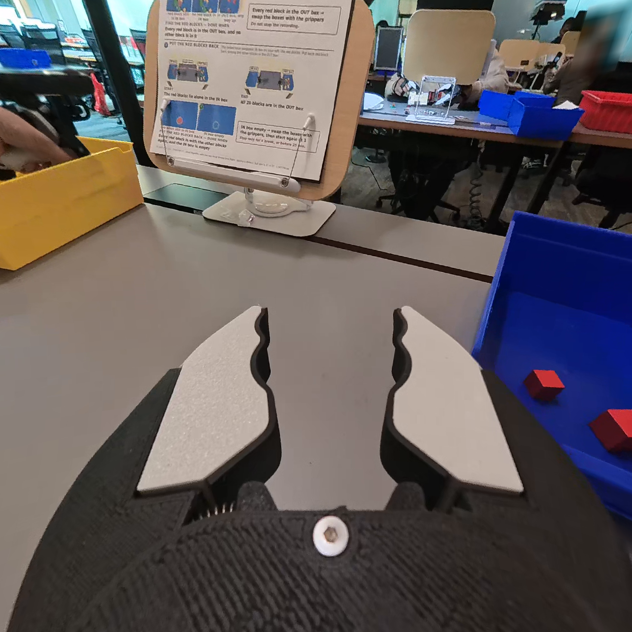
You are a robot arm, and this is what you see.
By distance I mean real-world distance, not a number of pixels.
<question>Length of the straight line joining pixel (31, 400) and pixel (620, 208)? Answer in a sentence.</question>
<answer>The segment joining pixel (31, 400) and pixel (620, 208) has a length of 95 in.</answer>
<question>Work out how far pixel (504, 160) is from the camera's viewpoint. Answer in a sentence.</question>
<answer>Seen from the camera, pixel (504, 160) lies at a depth of 54 in.</answer>
<question>Tell me how far into the scene pixel (272, 119) sits, measured from the camera. Tell me briefly.</question>
<answer>Pixel (272, 119) sits 17 in from the camera.</answer>
<question>How far from the camera would you say pixel (620, 208) is? Answer in a sentence.</question>
<answer>In this image, the depth of pixel (620, 208) is roughly 62 in.</answer>
